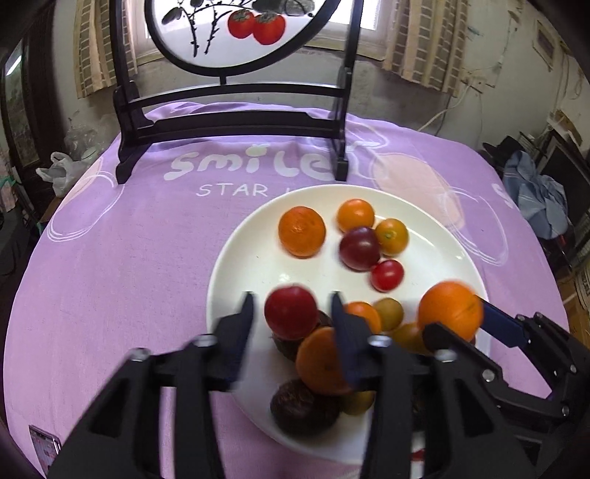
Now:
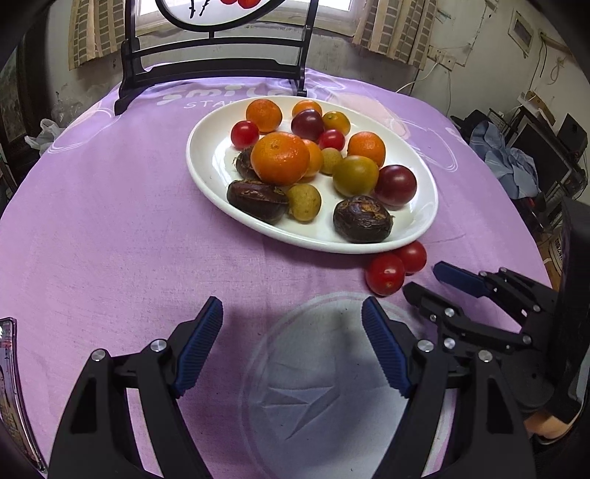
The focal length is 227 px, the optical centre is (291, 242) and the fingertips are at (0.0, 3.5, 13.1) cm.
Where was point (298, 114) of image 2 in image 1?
[348, 231]
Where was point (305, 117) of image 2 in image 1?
[358, 241]
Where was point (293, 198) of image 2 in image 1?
[346, 398]
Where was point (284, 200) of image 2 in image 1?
[336, 402]
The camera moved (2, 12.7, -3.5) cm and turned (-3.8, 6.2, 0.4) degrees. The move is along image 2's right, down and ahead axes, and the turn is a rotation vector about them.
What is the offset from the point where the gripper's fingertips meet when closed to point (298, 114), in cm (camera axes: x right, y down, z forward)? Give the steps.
Match in image 1: (348, 231)
Lens distortion: too large to triangulate
Estimated depth ≈ 22.7 cm
Right of the camera ≈ 0.7 cm
Down from the camera ≈ -14.5 cm
Offset = (right, down, depth) − fingertips = (0.7, -14.5, 22.7) − (0.0, 3.5, 13.1) = (0.7, -18.0, 9.6) cm
Between the fingers? no
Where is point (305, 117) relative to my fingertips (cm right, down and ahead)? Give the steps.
Match in image 1: (358, 241)
Lens distortion: too large to triangulate
Estimated depth ≈ 22.4 cm
Right of the camera ≈ 1.6 cm
Down from the camera ≈ -13.8 cm
Offset = (right, down, depth) − fingertips = (1.6, -13.8, 22.4) − (0.0, 3.5, 13.1) = (1.6, -17.3, 9.3) cm
Between the fingers? no
